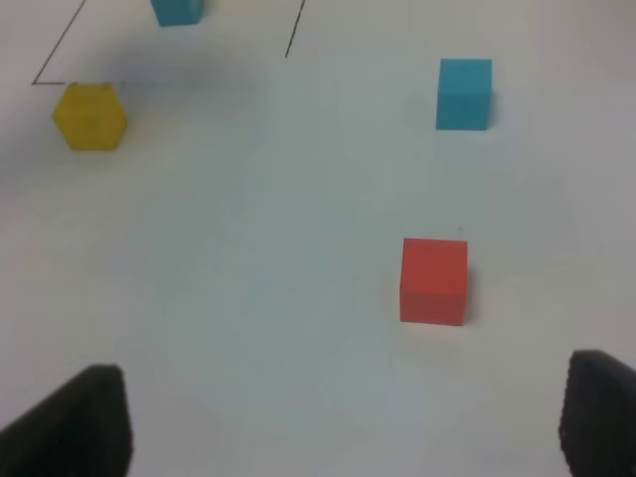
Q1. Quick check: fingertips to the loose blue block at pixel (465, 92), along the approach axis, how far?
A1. The loose blue block at pixel (465, 92) is 37.2 centimetres ahead.

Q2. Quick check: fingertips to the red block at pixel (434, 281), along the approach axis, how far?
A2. The red block at pixel (434, 281) is 23.0 centimetres ahead.

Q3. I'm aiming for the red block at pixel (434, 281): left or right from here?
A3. Should be right.

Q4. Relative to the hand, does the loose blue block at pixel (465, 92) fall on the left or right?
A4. Easy: right.

